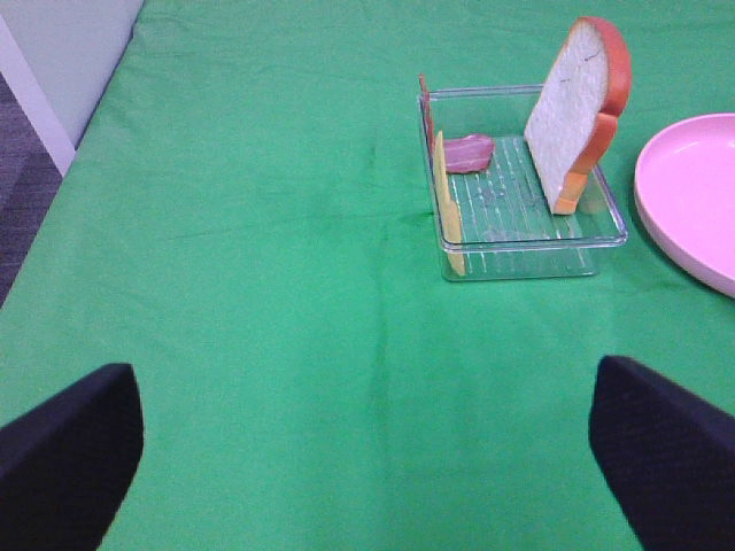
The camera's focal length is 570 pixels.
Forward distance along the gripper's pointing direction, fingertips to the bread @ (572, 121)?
34.9 cm.
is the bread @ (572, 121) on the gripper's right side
Yes.
